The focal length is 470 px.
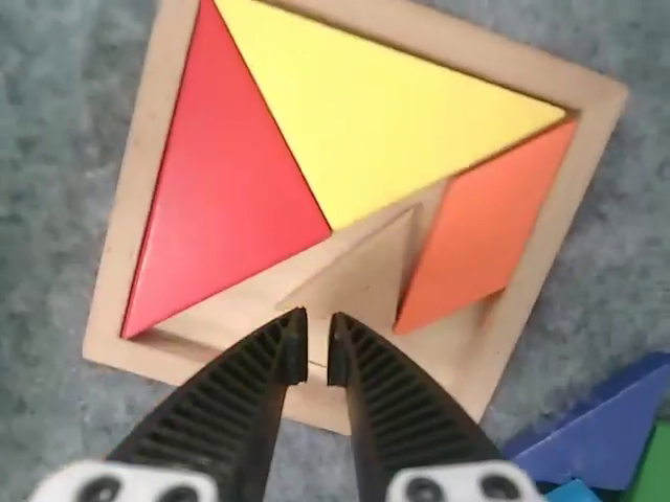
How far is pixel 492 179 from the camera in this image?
12.6 cm

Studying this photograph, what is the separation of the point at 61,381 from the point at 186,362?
0.143ft

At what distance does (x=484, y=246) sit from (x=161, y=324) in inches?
3.79

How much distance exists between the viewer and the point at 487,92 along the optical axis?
0.395ft

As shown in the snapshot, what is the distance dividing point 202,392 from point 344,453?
79 mm

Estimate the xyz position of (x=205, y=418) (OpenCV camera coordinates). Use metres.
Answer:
(-0.022, 0.031, 0.085)

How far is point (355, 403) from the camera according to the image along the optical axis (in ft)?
0.309

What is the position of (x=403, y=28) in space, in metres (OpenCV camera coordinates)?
(0.018, -0.054, 0.118)

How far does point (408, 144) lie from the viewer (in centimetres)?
12.4

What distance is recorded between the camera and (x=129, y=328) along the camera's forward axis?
0.135 meters

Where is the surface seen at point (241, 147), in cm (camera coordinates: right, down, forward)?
(-2.3, -2.6, 12.6)

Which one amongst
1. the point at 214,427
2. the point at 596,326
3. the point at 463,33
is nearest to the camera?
the point at 214,427

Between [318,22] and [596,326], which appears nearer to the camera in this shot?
[318,22]

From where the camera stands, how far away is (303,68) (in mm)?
121

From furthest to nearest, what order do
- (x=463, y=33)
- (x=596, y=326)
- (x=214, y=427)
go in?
(x=596, y=326) → (x=463, y=33) → (x=214, y=427)

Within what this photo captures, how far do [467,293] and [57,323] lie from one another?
122 millimetres

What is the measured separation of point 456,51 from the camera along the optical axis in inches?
4.69

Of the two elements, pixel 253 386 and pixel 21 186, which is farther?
pixel 21 186

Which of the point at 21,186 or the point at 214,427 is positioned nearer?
the point at 214,427

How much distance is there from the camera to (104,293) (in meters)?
0.134

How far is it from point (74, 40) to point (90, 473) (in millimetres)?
110

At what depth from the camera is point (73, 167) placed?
13.4 centimetres
